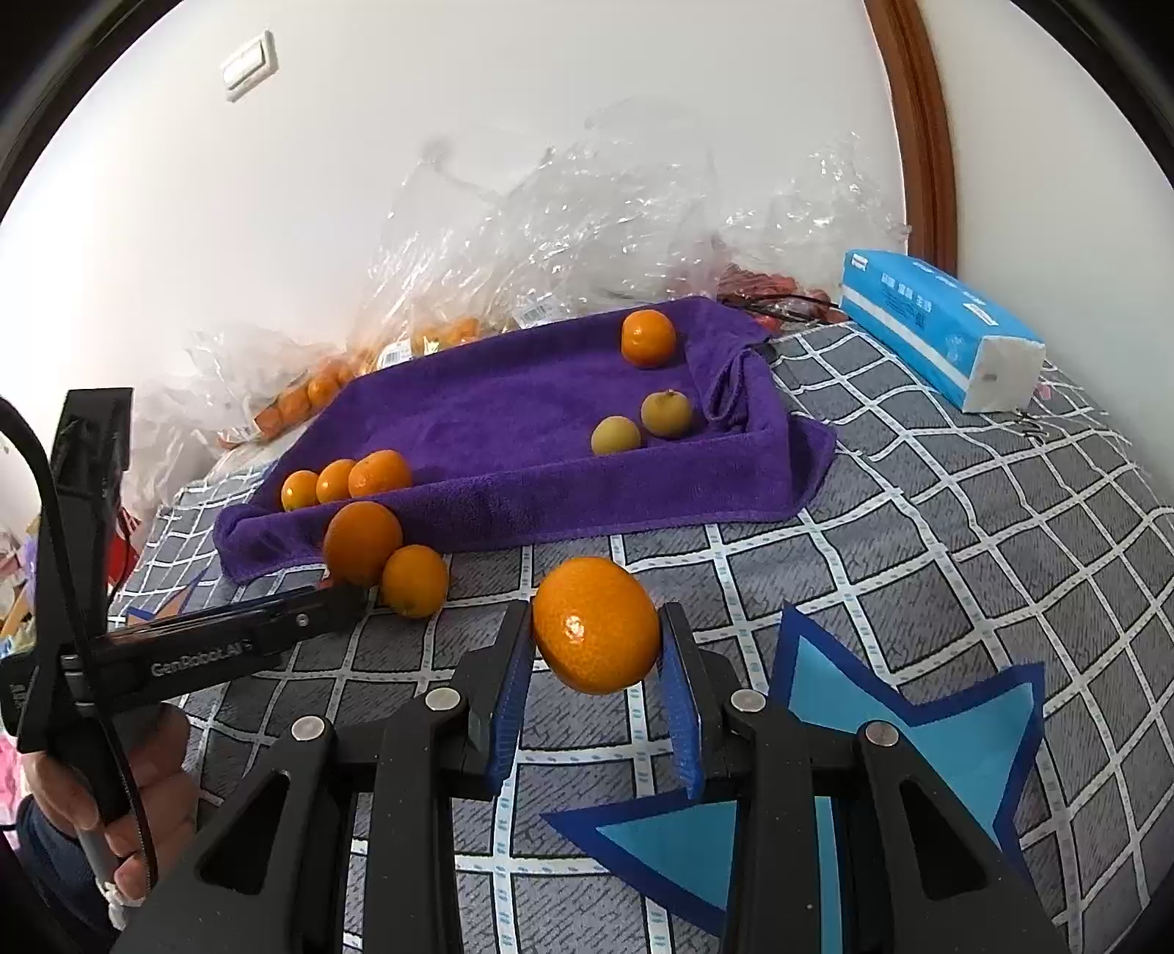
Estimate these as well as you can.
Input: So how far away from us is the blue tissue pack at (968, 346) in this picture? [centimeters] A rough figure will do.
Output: 18 centimeters
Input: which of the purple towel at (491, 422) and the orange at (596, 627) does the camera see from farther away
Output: the purple towel
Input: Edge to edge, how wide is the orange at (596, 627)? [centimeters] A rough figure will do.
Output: 3 centimeters
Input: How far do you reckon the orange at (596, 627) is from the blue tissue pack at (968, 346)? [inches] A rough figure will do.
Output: 10 inches
